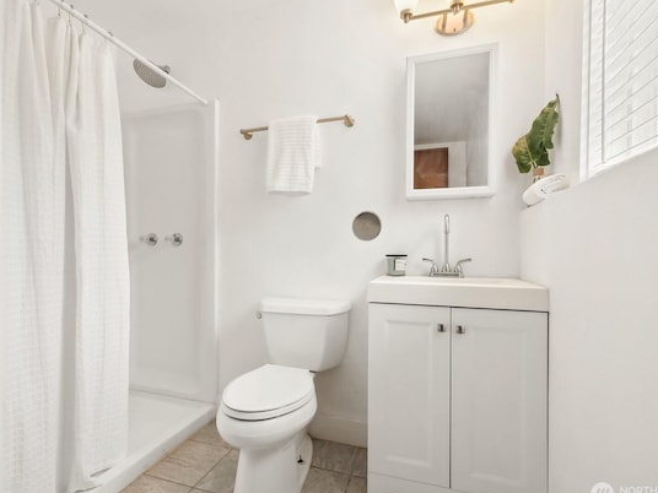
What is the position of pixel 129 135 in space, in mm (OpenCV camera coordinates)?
(-1268, -701, 2015)

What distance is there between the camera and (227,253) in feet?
6.16

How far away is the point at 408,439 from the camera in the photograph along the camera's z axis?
124 centimetres

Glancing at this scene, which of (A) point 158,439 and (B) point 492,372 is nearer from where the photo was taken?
(B) point 492,372

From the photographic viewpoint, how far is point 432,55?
61.2 inches

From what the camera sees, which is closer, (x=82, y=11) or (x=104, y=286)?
(x=104, y=286)

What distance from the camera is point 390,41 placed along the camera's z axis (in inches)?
65.4

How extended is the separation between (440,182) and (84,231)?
1.50m

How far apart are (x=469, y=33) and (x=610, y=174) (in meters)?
1.16

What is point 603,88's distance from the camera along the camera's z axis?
944 millimetres

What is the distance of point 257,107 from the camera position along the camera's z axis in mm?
1843

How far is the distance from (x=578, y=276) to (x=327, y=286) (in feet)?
3.46

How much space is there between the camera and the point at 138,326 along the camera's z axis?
6.63ft

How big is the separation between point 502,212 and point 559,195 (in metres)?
0.48

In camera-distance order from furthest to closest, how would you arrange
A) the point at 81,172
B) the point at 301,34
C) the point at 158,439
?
the point at 301,34 → the point at 158,439 → the point at 81,172

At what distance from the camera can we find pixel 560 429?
3.39 feet

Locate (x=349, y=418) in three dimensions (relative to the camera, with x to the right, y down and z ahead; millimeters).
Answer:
(97, 886, 1686)

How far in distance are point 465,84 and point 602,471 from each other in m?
1.48

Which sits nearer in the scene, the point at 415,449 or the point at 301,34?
the point at 415,449

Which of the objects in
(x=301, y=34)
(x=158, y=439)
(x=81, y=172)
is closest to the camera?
(x=81, y=172)

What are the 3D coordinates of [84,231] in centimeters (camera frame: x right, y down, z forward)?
(-90, -6, 116)

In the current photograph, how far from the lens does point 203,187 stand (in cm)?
190

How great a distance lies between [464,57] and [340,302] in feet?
4.19
